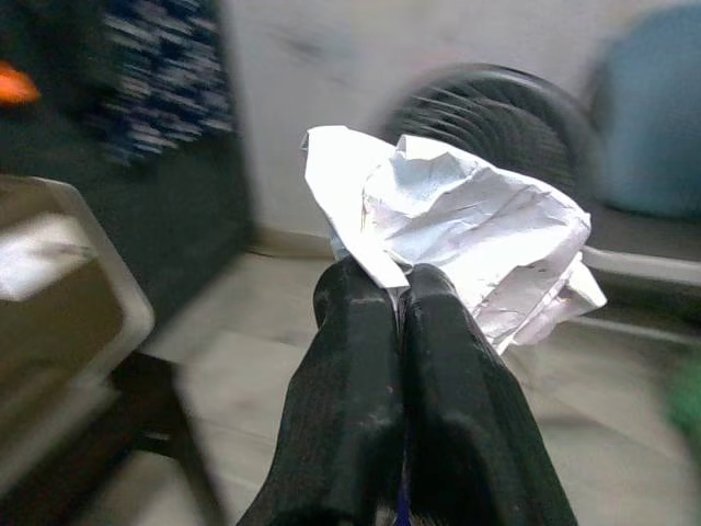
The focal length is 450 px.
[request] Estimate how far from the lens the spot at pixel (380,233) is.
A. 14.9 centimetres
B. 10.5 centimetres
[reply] B
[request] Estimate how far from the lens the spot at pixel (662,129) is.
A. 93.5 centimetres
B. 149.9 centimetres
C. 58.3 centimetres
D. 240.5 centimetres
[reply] A
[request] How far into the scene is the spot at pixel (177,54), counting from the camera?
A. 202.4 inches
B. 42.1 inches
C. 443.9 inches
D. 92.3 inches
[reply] B
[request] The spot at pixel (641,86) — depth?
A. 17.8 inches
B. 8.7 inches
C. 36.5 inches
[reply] C
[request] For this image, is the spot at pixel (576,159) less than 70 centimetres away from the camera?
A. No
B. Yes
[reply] B
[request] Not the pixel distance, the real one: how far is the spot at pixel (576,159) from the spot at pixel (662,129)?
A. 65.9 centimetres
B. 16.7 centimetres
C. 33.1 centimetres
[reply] A
